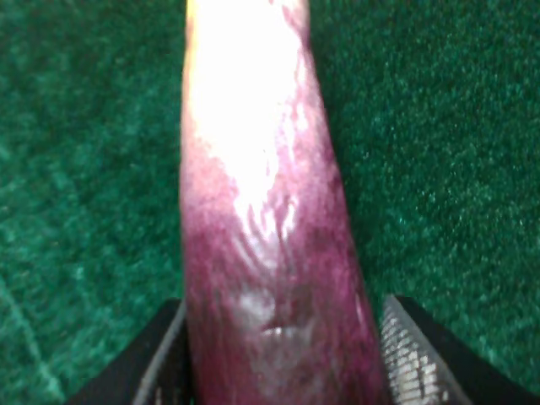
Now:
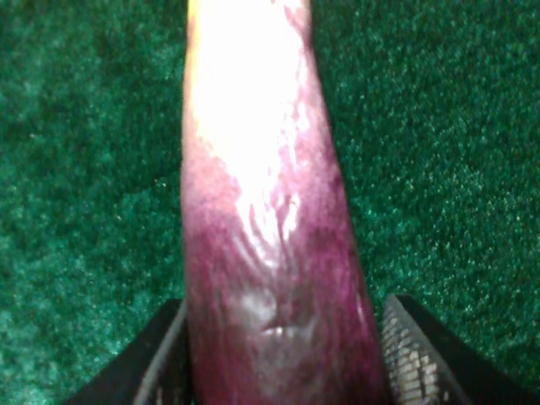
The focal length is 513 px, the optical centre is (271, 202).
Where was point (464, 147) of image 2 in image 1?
[475, 166]
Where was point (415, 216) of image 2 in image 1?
[437, 222]
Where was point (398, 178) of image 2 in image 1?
[423, 192]
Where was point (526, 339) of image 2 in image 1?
[532, 321]
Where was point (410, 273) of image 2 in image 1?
[435, 269]
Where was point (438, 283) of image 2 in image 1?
[458, 277]
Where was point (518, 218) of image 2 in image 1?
[521, 222]
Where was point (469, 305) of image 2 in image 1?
[483, 295]
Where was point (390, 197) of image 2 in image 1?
[416, 208]
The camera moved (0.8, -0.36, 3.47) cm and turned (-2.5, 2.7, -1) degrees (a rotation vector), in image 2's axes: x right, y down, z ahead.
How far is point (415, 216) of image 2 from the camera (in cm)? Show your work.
Same point in image 1: (437, 222)
Lens distortion: small
With the camera's turn undone = (437, 222) rotated by (2.5, -2.7, 1) degrees = (410, 202)
Disparity in y = 202 - 216 = -14 px
Pixels from centre = 202 - 202 = 0 px
Depth = (focal length × move down - pixels from centre × move ahead) / disparity = (513 × (-0.36) - 0 × 3.47) / (-14) = (-184.68 - 0) / (-14) = -184.68 / (-14) = 13.2 cm
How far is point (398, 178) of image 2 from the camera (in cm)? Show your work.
Same point in image 1: (423, 192)
Lens distortion: small
With the camera's turn undone = (423, 192) rotated by (2.5, -2.7, 1) degrees = (398, 172)
Disparity in y = 172 - 178 = -6 px, too small to triangulate
Depth ≈ 13.1 cm
